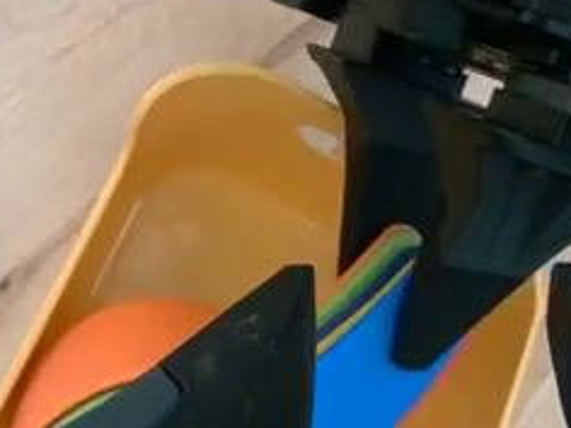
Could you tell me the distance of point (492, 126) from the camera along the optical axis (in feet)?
0.558

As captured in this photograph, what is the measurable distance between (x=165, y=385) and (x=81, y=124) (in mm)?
236

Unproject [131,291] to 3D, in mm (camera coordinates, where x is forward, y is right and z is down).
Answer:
(291, -55, 28)

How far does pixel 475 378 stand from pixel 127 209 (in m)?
0.138

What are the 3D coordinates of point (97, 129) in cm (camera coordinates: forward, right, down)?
(29.7, -6.9, -3.2)

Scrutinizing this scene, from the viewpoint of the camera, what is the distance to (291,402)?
87 mm

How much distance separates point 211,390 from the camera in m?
0.071

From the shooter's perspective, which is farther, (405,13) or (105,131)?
(105,131)

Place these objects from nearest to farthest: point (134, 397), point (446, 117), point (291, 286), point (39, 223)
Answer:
point (134, 397) → point (291, 286) → point (446, 117) → point (39, 223)

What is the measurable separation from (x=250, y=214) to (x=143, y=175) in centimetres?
4.8

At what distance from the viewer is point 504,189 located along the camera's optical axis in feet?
0.582

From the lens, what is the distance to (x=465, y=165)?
0.589 ft

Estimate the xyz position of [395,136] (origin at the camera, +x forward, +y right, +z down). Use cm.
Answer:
(21.2, 3.0, -2.1)

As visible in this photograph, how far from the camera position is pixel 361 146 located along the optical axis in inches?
8.50

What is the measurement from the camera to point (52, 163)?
0.950 ft

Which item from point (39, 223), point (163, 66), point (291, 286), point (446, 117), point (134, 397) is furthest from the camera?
point (163, 66)

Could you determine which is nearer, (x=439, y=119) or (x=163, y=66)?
(x=439, y=119)

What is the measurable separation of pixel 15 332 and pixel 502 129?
18.6cm

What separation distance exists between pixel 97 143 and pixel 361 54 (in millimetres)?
123

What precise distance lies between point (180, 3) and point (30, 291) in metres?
0.124

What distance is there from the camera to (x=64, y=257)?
28.7cm

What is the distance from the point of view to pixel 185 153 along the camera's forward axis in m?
0.285

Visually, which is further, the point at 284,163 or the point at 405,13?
the point at 284,163
